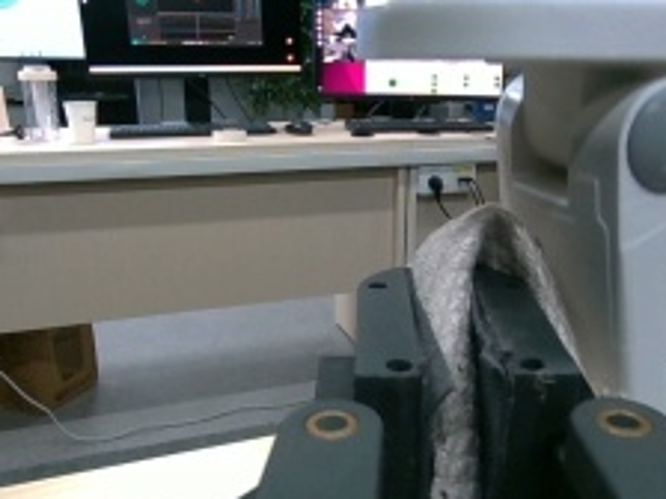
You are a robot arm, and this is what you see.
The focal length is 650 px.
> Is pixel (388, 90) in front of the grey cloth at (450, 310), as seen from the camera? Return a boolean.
false
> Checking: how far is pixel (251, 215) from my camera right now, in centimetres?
166.0 centimetres
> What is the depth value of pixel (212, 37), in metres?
1.931 metres
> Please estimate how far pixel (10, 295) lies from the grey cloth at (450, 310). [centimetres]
165.5 centimetres
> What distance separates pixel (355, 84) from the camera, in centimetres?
203.3 centimetres
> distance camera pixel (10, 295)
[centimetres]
155.9 centimetres
